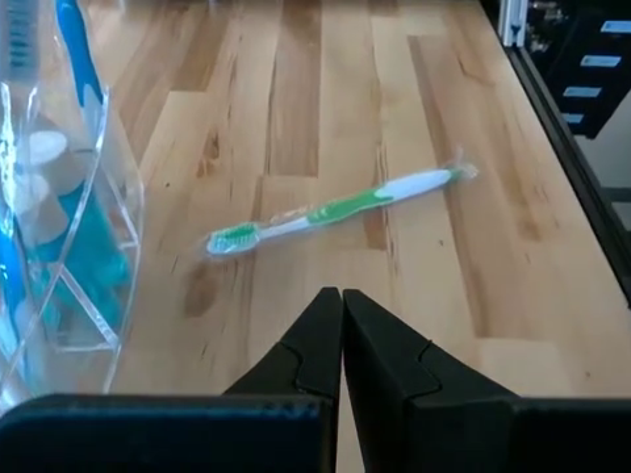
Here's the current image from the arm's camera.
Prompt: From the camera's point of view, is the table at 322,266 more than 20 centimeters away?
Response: yes

